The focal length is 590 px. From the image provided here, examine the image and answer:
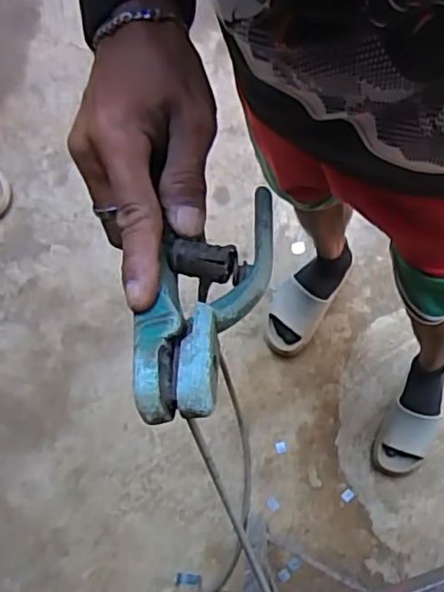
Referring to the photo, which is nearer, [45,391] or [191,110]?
[191,110]

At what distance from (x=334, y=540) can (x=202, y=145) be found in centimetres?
108.6

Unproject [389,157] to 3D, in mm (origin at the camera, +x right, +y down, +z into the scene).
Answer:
(148, -119, 513)

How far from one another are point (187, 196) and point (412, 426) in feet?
3.259

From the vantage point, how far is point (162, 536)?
49.16 inches

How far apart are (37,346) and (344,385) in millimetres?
695

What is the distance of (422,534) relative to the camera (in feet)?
3.867

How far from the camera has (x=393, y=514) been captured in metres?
1.198

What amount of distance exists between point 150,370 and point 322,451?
41.40 inches

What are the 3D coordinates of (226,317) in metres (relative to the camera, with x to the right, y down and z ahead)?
(0.004, 0.012, 0.296)

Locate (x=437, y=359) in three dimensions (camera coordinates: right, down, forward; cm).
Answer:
(41.2, 12.2, 107.5)

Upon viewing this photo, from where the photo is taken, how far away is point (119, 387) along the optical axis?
134.0 centimetres

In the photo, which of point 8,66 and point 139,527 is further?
point 8,66

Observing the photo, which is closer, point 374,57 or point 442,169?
point 374,57

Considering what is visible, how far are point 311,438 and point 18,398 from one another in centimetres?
65.7

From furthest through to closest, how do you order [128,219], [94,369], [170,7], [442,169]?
1. [94,369]
2. [442,169]
3. [170,7]
4. [128,219]

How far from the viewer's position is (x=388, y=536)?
1186 mm

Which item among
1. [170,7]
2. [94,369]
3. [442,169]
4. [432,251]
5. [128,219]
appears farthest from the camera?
[94,369]

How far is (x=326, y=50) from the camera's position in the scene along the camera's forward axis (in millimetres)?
402

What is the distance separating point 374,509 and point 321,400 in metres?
0.263

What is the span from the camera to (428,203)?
24.14 inches

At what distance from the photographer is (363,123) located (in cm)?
51.6

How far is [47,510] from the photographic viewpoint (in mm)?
1295
